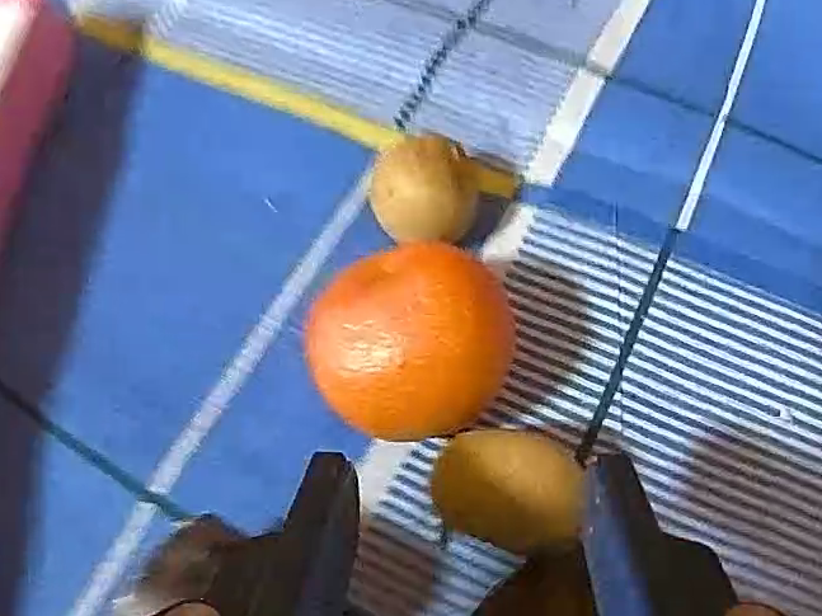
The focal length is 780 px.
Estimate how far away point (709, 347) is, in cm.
17.3
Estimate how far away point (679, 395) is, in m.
0.17
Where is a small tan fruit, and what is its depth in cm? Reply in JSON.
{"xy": [424, 184], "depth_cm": 17.6}
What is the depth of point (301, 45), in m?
0.23
